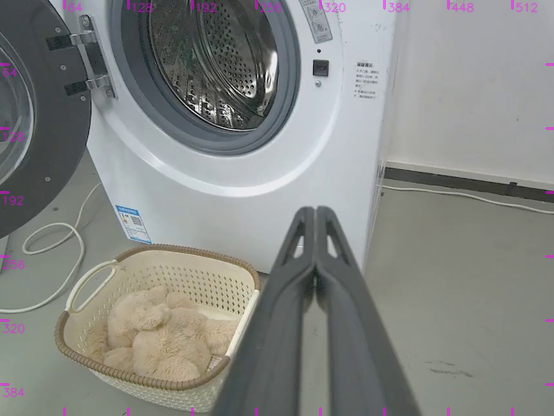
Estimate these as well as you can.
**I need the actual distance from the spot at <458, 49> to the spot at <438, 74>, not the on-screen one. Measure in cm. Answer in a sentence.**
The spot at <458, 49> and the spot at <438, 74> sit about 7.7 cm from each other.

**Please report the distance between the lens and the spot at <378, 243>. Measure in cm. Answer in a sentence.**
The z-distance from the camera to the spot at <378, 243> is 83.6 cm.

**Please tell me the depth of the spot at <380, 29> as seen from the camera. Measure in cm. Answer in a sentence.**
Relative to the camera, the spot at <380, 29> sits at a depth of 36.5 cm.

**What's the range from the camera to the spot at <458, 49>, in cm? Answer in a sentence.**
The depth of the spot at <458, 49> is 77.7 cm.

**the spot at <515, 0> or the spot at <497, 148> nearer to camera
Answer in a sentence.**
When the spot at <515, 0> and the spot at <497, 148> are compared by distance to the camera, the closer is the spot at <515, 0>.

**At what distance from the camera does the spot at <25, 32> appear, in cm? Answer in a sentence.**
The spot at <25, 32> sits 48.1 cm from the camera.

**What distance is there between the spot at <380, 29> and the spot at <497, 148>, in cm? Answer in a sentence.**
The spot at <380, 29> and the spot at <497, 148> are 74.0 cm apart.

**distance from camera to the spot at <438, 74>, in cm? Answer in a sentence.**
The photo places the spot at <438, 74> at a depth of 83.0 cm.

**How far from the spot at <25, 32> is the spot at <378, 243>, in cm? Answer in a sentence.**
distance from the spot at <378, 243> to the spot at <25, 32> is roughly 81.6 cm

